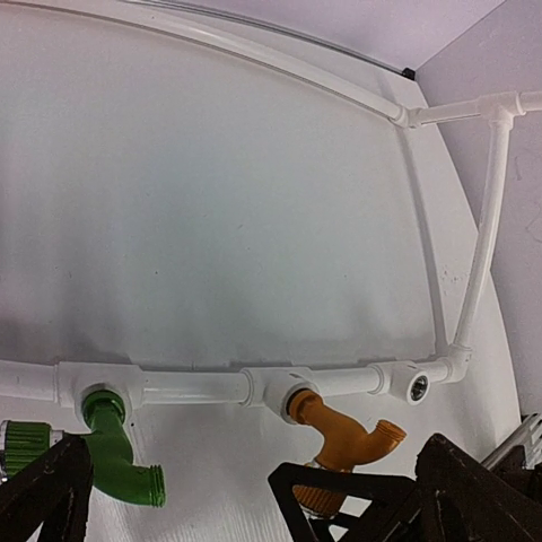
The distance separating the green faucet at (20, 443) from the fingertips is 4.5in.
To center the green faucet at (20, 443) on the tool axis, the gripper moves 4.1in left and 1.6in down.
